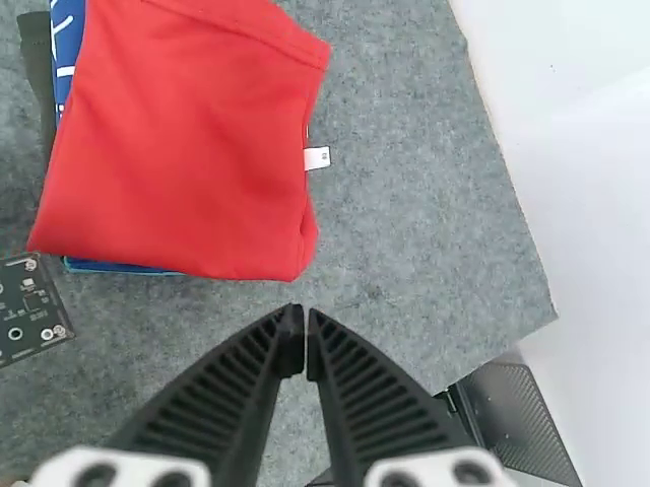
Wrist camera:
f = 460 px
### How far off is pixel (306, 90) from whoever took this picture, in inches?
11.4 inches.

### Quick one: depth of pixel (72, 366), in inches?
That's 10.9 inches.

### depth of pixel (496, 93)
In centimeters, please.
That's 47.8 centimeters.

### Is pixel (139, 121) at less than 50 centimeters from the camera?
yes

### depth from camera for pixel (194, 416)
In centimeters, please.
About 8.8 centimeters.

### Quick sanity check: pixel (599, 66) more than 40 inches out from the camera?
no

